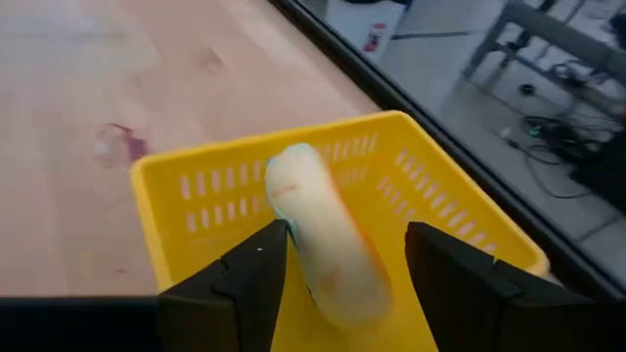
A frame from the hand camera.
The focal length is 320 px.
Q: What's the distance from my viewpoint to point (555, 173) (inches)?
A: 70.9 in.
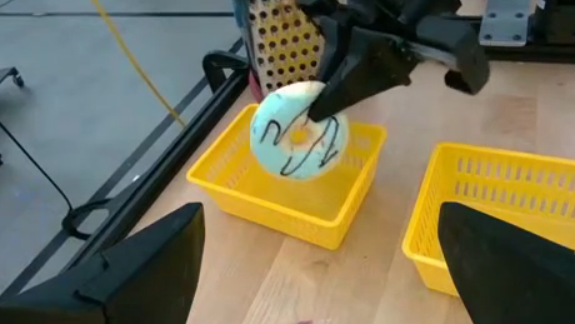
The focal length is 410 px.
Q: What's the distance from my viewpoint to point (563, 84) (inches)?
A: 16.7 in.
